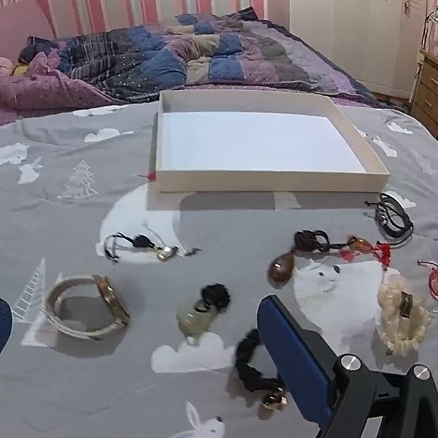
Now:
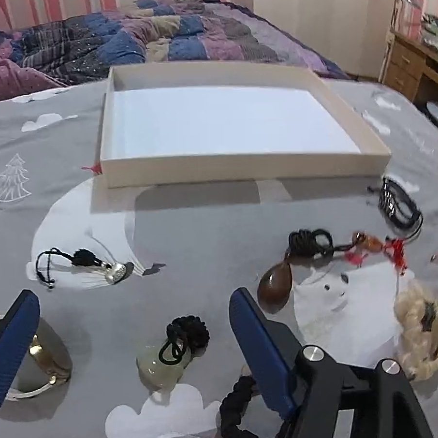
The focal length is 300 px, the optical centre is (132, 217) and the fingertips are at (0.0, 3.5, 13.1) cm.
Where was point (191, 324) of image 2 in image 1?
[218, 289]
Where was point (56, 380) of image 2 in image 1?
[120, 323]
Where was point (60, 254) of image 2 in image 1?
[124, 238]
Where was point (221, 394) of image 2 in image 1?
[236, 340]
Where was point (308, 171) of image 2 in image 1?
[318, 186]
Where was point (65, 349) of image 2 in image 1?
[126, 303]
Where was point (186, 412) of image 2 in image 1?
[211, 352]
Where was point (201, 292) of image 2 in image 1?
[225, 270]
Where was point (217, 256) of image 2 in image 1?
[239, 246]
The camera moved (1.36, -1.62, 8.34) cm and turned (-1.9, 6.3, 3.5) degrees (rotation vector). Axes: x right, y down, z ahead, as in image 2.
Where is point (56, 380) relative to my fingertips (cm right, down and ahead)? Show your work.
Match in image 1: (120, 323)
Lens distortion: too large to triangulate
Depth by eye ≈ 15.8 cm
Right of the camera ≈ -4.6 cm
Down from the camera ≈ 9.9 cm
From the fingertips = (right, down, depth) - fingertips = (-4.6, 9.9, 15.8) - (0.0, 3.5, 13.1) = (-4.6, 6.4, 2.7) cm
Would closing now pinch that exact spot? no
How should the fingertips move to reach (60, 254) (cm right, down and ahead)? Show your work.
Match in image 1: (124, 238)
Lens distortion: small
With the camera's turn undone = (124, 238) rotated by (1.9, -6.3, -3.5) degrees = (92, 230)
Disparity in x = 92 - 60 = 32 px
Pixels from centre = 92 - 132 = -40 px
Depth = (focal length * move right - pixels from centre * move ahead) / disparity = (300 * 1.36 - (-40) * 8.34) / 32 = (408 - (-333.6)) / 32 = 741.6 / 32 = 23.2 cm
Right of the camera ≈ -5.7 cm
Down from the camera ≈ 3.0 cm
From the fingertips = (right, down, depth) - fingertips = (-5.7, 3.0, 23.2) - (0.0, 3.5, 13.1) = (-5.7, -0.5, 10.1) cm
Would closing now pinch that exact spot? no
